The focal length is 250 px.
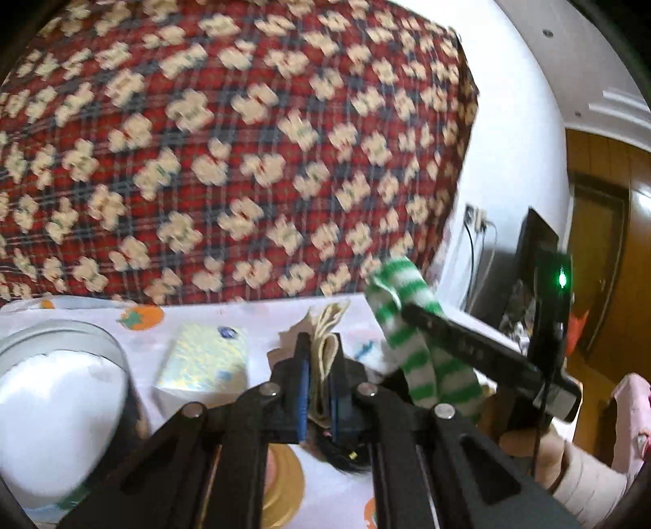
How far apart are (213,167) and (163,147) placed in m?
0.096

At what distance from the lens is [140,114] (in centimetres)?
25.3

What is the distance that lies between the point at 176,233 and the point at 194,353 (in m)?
0.233

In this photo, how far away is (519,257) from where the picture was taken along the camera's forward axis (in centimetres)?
73.0

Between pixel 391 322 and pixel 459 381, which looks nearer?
pixel 459 381

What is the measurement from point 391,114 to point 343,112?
12.8 centimetres

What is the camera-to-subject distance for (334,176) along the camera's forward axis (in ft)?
1.544

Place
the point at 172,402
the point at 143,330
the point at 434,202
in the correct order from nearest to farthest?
the point at 172,402
the point at 143,330
the point at 434,202

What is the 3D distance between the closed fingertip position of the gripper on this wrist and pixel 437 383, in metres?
0.134

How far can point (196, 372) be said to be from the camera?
0.209 metres

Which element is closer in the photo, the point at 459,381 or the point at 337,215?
the point at 459,381

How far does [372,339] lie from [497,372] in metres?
0.320

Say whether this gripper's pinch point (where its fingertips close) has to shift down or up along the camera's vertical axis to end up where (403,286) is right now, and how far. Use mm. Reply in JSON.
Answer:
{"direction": "up", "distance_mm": 27}

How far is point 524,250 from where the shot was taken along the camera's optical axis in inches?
27.88

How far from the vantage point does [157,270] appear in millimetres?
378

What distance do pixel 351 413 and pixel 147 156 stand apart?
1.413 feet

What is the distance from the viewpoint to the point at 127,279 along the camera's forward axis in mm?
356

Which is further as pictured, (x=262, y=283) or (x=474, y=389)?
(x=262, y=283)

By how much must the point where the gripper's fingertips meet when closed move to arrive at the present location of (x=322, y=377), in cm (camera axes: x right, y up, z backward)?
(0.2, -0.7, 3.2)

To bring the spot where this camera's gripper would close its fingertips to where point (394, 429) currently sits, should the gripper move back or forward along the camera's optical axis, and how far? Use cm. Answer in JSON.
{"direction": "back", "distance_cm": 7.2}

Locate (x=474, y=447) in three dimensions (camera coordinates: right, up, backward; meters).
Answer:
(0.044, -0.048, -0.048)

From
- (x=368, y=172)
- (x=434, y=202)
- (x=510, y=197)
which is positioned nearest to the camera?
(x=368, y=172)

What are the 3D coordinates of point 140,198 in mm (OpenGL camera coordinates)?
(-288, 130, -314)

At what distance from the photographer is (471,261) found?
850 mm

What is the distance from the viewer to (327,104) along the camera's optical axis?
1.318 feet

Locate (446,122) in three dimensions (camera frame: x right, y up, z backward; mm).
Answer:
(372, 451, -544)

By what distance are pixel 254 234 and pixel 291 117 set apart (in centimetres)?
23.1
